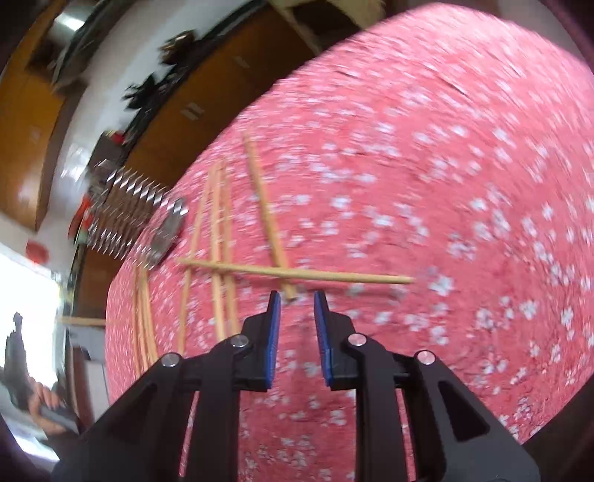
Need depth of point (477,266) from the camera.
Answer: Roughly 4.1 inches.
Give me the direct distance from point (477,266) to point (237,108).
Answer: Roughly 57.6 inches.
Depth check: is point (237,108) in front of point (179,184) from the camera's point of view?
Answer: No.
